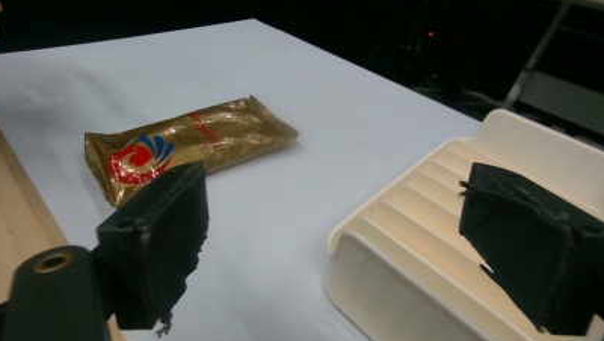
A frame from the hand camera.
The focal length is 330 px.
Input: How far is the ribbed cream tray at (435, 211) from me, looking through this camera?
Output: 23.4 centimetres.
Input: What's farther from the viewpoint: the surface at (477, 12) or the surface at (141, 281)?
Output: The surface at (477, 12).
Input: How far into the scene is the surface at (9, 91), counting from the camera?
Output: 39.4 centimetres.
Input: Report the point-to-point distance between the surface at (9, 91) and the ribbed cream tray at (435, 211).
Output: 49.6 centimetres.
